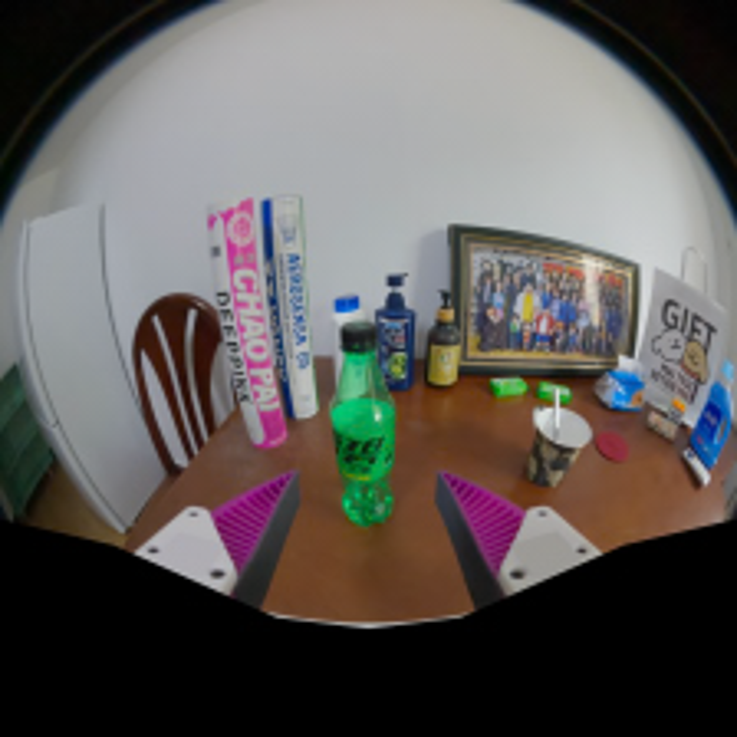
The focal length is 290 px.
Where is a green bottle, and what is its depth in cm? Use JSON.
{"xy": [363, 409], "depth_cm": 25.2}
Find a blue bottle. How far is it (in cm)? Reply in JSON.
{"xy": [396, 324], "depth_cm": 55.1}
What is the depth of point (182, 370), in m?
0.69
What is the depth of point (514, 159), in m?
0.51
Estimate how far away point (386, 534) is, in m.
0.31
